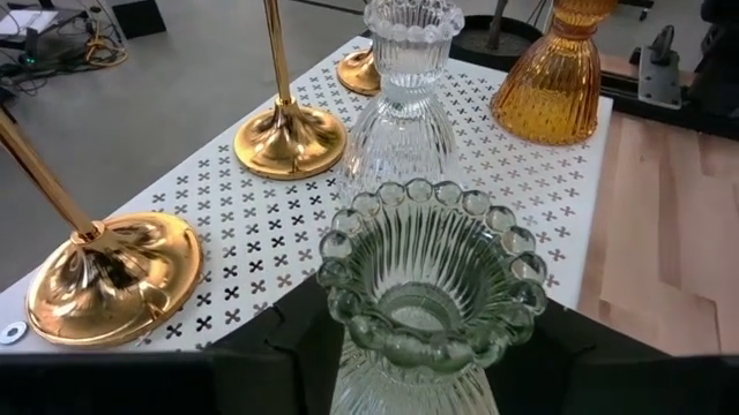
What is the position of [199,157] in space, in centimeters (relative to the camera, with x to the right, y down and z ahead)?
(-10.1, -3.1, 21.7)

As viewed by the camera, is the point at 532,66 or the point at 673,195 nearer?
the point at 532,66

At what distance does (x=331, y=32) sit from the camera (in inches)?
107.29

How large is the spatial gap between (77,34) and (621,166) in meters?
3.26

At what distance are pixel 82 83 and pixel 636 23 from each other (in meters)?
3.87

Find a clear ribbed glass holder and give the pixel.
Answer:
(427, 287)

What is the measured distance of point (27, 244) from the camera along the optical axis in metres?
1.42

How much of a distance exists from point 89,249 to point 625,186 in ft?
1.56

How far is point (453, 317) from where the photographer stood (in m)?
0.10

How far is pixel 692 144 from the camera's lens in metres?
0.47

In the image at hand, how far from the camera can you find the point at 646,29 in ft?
9.05

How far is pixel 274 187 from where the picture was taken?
202mm

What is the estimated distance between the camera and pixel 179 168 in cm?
20.9

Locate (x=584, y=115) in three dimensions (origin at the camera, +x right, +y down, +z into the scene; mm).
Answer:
(131, -59, 229)

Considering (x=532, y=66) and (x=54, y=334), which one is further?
(x=532, y=66)

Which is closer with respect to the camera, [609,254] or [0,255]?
[609,254]

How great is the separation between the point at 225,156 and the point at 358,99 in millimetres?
100

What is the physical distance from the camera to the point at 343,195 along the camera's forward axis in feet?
0.65
